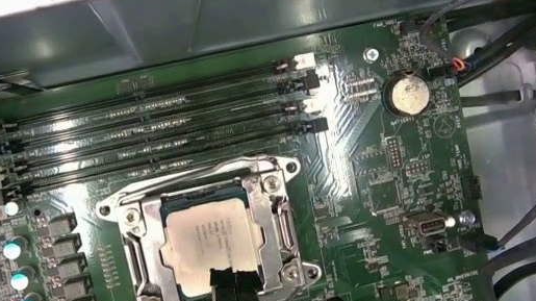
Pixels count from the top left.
Prompt: Turned a quarter turn counterclockwise, would the metal-framed socket sit above the coin battery at pixel 407,94 in the picture?
Response: no

Prompt: Is the list [the metal-framed socket, the coin battery at pixel 407,94] already sorted by image x from largest to smallest, with x growing rightward?
Response: no

